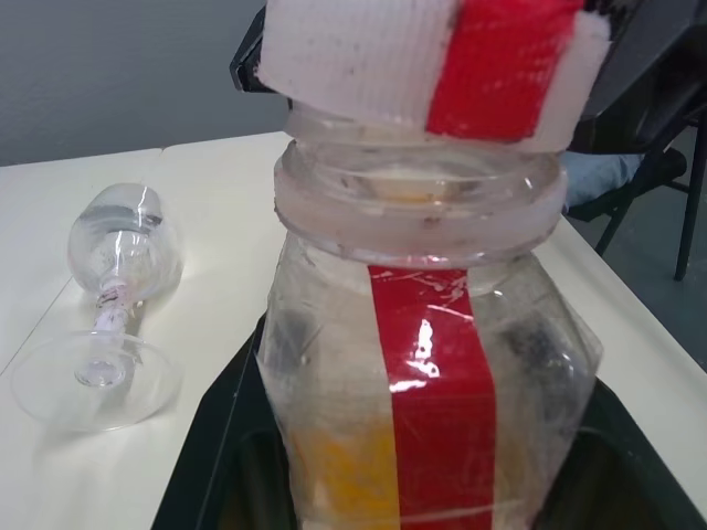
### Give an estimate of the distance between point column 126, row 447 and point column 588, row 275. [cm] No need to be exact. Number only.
30

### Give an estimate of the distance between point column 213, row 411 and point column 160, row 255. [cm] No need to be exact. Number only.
27

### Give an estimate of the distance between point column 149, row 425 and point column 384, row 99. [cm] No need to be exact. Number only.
22

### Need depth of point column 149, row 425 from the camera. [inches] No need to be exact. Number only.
9

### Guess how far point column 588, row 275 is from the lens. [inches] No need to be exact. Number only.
12

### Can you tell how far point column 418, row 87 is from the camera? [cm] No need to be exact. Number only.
6

